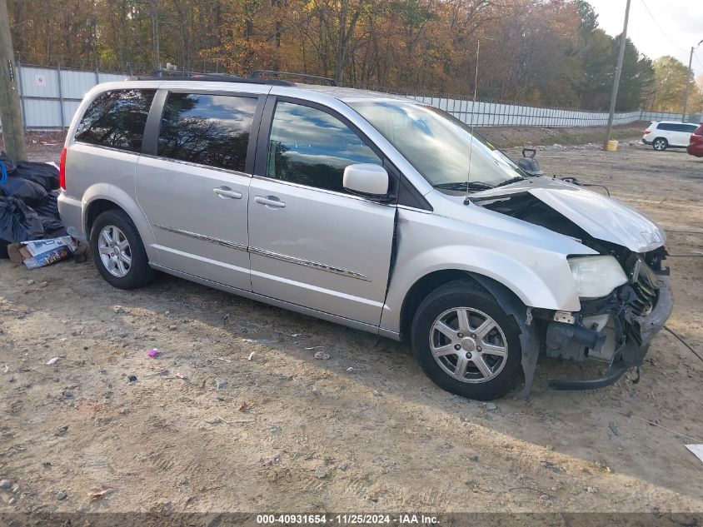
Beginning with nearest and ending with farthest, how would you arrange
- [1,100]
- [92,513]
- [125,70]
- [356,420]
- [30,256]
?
1. [92,513]
2. [356,420]
3. [30,256]
4. [1,100]
5. [125,70]

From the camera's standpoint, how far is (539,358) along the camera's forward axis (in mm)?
4433

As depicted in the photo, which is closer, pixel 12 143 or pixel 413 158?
pixel 413 158

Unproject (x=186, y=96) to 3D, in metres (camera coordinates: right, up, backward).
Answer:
(-1.43, 1.45, -4.97)

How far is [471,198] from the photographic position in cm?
383

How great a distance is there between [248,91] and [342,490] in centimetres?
316

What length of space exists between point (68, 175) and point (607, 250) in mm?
4952

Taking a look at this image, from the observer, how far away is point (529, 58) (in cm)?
5961

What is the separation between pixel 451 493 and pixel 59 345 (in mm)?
3150

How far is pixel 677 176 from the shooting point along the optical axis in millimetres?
20195

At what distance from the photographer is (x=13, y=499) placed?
9.01 feet

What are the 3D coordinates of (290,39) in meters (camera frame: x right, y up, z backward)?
(-3.37, 12.32, -31.57)

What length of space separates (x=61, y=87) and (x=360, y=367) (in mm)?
21857

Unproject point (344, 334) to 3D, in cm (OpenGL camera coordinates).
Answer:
(-6, -59, -477)

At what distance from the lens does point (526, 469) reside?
3.12 m

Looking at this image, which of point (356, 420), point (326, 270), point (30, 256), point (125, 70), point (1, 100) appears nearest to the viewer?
point (356, 420)

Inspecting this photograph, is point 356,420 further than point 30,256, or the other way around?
point 30,256

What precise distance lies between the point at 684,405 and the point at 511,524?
6.24 feet

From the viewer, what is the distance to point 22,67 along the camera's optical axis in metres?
20.4

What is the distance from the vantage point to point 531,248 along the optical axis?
3.44 m

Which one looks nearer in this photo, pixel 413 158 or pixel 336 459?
pixel 336 459

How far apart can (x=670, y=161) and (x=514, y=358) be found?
91.2ft

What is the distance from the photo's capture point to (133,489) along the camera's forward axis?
284 centimetres
